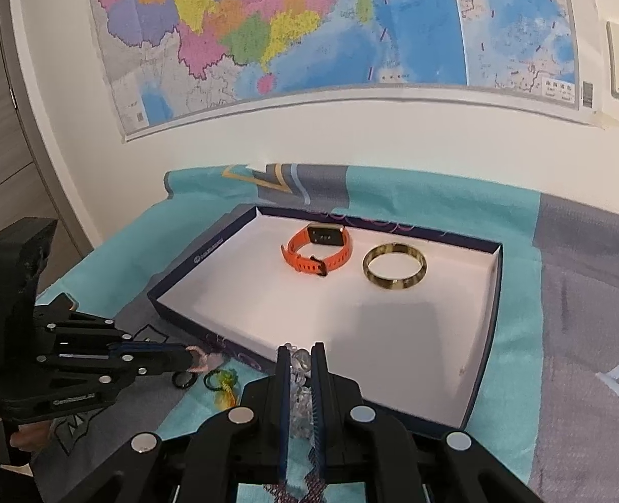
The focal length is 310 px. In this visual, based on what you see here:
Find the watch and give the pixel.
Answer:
(318, 253)

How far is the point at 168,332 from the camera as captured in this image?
0.917 feet

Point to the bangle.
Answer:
(394, 266)

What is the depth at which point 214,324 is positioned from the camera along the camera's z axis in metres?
0.278

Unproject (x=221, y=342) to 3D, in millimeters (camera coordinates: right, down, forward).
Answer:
(-68, 70, 229)

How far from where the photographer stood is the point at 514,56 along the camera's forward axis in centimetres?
23.0

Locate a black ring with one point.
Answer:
(183, 380)

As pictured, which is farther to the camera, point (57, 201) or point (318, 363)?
point (57, 201)

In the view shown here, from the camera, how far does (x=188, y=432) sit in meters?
0.189

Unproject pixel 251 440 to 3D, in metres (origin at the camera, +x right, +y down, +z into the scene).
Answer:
(-0.015, 0.049, 0.069)

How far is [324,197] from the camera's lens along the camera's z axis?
17.91 inches

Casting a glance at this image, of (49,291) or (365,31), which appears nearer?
(365,31)

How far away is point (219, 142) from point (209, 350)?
408 millimetres

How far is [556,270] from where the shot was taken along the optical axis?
0.775 ft

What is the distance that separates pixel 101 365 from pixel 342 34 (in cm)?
41.5

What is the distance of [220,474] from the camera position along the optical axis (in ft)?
0.171

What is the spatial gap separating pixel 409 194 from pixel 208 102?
1.232 ft

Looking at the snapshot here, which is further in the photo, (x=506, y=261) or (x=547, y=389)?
(x=506, y=261)

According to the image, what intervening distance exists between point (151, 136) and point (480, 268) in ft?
2.293

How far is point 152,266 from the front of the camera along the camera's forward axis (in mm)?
392
